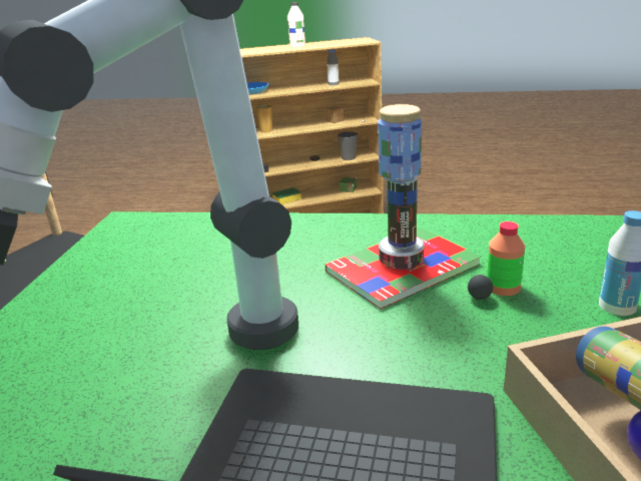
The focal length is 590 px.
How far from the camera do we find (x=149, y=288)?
1105 millimetres

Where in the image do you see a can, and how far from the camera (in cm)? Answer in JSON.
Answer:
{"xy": [401, 256], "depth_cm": 105.6}

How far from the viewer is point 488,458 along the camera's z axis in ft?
2.23

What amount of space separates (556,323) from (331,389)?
15.26 inches

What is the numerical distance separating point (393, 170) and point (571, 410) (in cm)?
48.9

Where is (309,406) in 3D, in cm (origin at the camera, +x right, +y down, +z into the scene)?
(-1.4, 21.9, 77.7)

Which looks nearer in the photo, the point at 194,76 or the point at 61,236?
the point at 194,76

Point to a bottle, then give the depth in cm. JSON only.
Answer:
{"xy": [506, 260], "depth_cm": 97.4}

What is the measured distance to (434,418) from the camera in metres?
0.74

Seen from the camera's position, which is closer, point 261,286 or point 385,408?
point 385,408

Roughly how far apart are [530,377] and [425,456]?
16.3cm

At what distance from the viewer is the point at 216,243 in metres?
1.26

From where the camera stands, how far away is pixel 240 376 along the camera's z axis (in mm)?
841

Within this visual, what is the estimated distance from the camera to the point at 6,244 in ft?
2.17

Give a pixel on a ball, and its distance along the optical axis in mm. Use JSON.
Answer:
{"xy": [480, 287], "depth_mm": 974}

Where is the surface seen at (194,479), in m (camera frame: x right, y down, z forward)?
(-0.145, 0.275, 0.682)

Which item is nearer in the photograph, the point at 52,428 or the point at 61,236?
the point at 52,428

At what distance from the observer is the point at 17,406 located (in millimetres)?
834

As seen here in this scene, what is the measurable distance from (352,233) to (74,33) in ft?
2.41

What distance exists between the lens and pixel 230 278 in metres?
1.12
